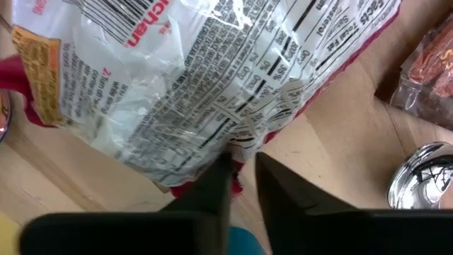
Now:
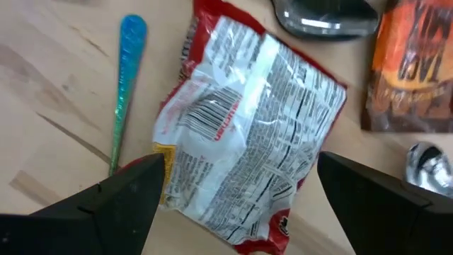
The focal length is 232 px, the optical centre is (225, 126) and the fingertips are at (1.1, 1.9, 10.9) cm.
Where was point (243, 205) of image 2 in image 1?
[178, 149]
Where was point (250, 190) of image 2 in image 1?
[189, 134]
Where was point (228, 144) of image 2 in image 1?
[153, 56]
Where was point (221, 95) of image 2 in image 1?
out of view
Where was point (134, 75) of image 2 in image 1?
out of view
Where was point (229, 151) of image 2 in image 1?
[153, 70]
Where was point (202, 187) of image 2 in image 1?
[111, 117]
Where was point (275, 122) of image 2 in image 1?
[250, 31]
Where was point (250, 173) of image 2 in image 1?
[189, 111]
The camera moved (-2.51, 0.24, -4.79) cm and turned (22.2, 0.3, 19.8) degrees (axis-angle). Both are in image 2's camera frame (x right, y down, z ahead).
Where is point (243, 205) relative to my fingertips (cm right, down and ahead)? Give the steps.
Same point in image 1: (178, 149)
Lens distortion: small
With the camera's turn undone = (178, 149) rotated by (-22.2, -0.3, -19.8) degrees = (199, 265)
Disparity in y = 265 - 205 = 60 px
Pixels from centre = 265 - 126 = 139 px
Depth = (focal length * move down - pixels from centre * move ahead) / disparity = (232 * 0.24 - 139 * (-4.79)) / 60 = (55.68 - (-665.81)) / 60 = 721.49 / 60 = 12.0 cm
Right of the camera = (x - centre x) * depth / focal length = (243 - 225) * 12.0 / 232 = 0.9 cm
Down from the camera = (y - centre y) * depth / focal length = (205 - 126) * 12.0 / 232 = 4.1 cm
From the fingertips = (right, down, depth) - fingertips = (0.9, 4.1, 12.0) - (1.1, 1.9, 10.9) = (-0.2, 2.2, 1.1) cm
Would closing now pinch that exact spot? no
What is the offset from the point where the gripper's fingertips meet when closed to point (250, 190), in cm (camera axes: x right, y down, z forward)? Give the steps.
Same point in image 1: (189, 134)
Lens distortion: small
With the camera's turn undone = (189, 134) rotated by (-22.2, -0.3, -19.8) degrees = (206, 242)
Disparity in y = 242 - 190 = 52 px
Pixels from centre = 242 - 126 = 116 px
Depth = (focal length * move down - pixels from centre * move ahead) / disparity = (232 * 0.24 - 116 * (-4.79)) / 52 = (55.68 - (-555.64)) / 52 = 611.32 / 52 = 11.8 cm
Right of the camera = (x - centre x) * depth / focal length = (250 - 225) * 11.8 / 232 = 1.3 cm
Down from the camera = (y - centre y) * depth / focal length = (190 - 126) * 11.8 / 232 = 3.3 cm
From the fingertips = (right, down, depth) - fingertips = (1.3, 3.3, 11.8) - (1.1, 1.9, 10.9) = (0.2, 1.4, 0.9) cm
Would closing now pinch that exact spot? maybe
